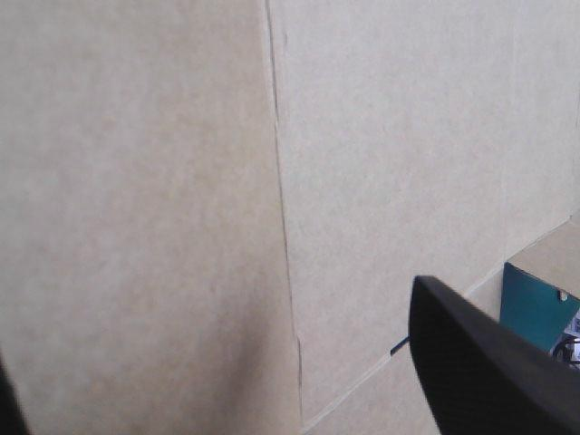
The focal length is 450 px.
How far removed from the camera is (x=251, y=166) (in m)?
0.148

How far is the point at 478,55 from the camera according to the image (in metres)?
0.234

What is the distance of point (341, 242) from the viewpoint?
0.187 m

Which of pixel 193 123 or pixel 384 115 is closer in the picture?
pixel 193 123

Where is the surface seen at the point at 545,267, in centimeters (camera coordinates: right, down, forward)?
(17.3, 4.9, 30.2)

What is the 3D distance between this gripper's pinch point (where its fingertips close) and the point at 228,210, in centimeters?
4.2

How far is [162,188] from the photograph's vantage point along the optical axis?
12.8 cm

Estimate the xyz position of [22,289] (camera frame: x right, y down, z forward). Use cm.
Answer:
(-6.3, 2.3, 10.8)

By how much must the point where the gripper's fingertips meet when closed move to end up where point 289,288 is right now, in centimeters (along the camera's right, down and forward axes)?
(0.0, 0.4, 5.1)

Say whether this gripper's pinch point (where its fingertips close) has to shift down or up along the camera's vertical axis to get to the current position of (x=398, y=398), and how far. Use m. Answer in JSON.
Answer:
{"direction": "down", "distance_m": 0.078}

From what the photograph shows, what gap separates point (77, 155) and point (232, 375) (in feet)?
0.308

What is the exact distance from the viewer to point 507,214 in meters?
0.297

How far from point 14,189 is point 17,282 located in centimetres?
2.2

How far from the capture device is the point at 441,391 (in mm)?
100

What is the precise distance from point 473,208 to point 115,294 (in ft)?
0.686

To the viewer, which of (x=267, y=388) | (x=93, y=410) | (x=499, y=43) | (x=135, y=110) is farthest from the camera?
(x=499, y=43)

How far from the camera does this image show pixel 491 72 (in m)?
0.246

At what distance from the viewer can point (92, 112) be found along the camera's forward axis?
4.40 inches

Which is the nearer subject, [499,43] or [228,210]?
[228,210]

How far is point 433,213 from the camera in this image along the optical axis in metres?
0.233

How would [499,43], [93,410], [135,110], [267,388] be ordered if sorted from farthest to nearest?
[499,43] → [267,388] → [135,110] → [93,410]

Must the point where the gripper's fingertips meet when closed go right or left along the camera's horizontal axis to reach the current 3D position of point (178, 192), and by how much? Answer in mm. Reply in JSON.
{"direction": "left", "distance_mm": 33}

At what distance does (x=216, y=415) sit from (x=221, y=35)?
0.413 feet

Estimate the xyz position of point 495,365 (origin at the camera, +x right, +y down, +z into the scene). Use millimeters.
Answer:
(35, 29, 76)

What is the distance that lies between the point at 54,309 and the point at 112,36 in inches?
2.75

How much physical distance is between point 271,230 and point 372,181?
0.057 meters
